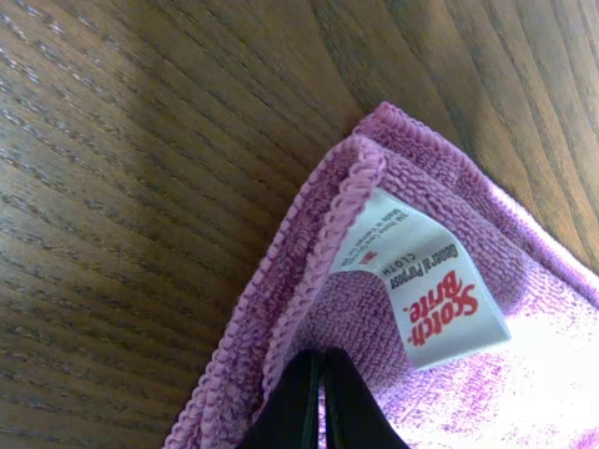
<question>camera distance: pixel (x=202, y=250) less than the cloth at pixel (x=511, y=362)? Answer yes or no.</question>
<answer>yes</answer>
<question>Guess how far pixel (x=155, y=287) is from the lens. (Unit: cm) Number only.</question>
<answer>7.7</answer>
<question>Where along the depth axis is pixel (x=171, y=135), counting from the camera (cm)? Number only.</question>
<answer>7.2</answer>
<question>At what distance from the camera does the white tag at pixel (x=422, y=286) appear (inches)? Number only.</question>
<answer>3.7</answer>
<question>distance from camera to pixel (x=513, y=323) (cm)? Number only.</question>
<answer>12.4</answer>
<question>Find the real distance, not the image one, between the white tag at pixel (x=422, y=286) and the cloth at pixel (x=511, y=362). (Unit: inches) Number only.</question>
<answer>2.5</answer>
